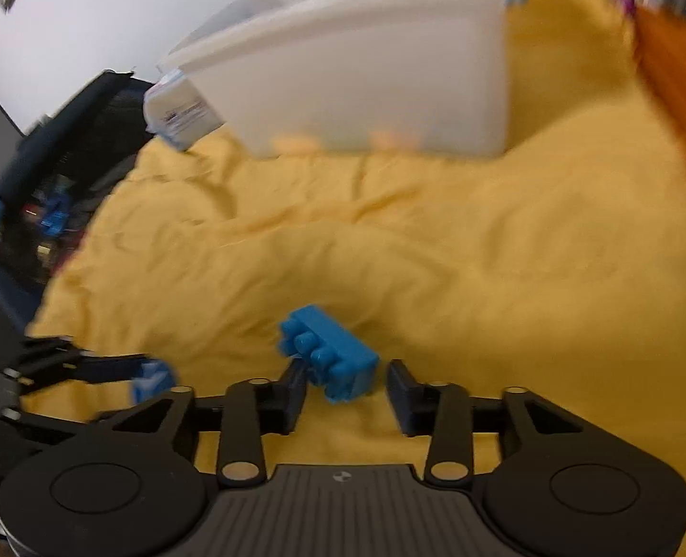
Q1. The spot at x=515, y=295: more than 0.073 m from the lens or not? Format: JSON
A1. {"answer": true}

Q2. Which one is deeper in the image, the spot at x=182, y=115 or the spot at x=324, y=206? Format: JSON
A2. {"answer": "spot at x=182, y=115"}

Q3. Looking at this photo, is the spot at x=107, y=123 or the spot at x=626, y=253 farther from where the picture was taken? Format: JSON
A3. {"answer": "spot at x=107, y=123"}

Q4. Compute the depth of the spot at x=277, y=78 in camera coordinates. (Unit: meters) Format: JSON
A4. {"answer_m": 0.23}

